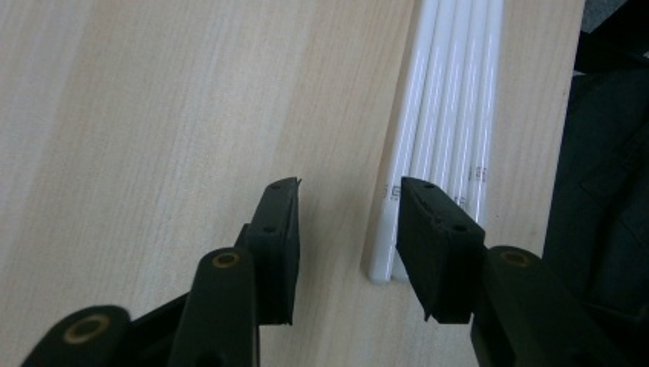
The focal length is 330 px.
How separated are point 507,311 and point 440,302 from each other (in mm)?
18

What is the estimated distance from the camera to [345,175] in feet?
0.422

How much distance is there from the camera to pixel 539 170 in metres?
0.134

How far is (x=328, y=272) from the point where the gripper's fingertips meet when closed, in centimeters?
3.0

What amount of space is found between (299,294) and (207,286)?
0.068 meters

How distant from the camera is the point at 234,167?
126mm

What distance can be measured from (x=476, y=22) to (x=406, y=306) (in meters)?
0.115

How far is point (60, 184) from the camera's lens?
0.121 m

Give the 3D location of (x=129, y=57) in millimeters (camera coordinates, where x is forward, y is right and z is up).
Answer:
(127, -75, 49)

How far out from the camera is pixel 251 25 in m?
0.131

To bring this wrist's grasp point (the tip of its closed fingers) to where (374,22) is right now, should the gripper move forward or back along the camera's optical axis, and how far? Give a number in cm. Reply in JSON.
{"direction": "forward", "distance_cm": 2.1}

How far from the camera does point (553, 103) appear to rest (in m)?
0.137

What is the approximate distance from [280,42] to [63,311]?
0.418 feet

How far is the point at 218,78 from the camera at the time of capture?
128mm

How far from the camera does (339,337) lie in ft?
0.407

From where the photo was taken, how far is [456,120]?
12.7cm

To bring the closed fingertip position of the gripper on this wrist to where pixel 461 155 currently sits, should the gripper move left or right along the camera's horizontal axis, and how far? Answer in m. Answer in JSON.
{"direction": "right", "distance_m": 0.042}

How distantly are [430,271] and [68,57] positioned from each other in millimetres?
148

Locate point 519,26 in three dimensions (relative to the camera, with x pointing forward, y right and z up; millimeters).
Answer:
(138, 82, 66)

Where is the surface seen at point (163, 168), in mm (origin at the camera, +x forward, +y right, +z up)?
(124, -61, 6)

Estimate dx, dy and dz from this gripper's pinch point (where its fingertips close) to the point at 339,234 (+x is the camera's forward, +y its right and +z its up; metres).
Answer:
(0.013, -0.004, -0.012)

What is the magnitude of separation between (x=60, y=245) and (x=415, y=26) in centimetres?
15.8
